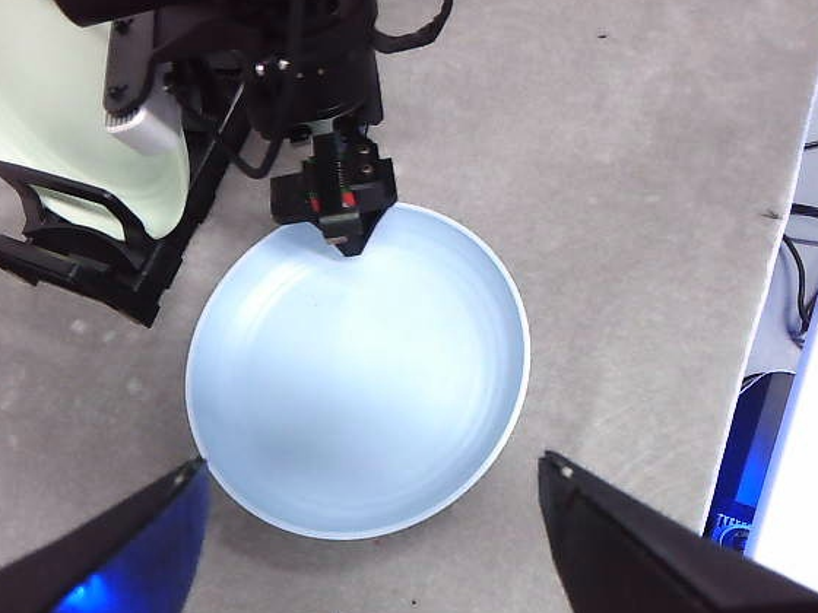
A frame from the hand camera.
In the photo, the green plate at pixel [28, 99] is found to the left of the gripper.
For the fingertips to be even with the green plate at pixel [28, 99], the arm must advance 34.2 cm.
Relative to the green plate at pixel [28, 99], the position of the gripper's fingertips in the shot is lower.
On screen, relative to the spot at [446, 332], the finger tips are lower.
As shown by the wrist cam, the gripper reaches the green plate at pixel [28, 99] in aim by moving up.
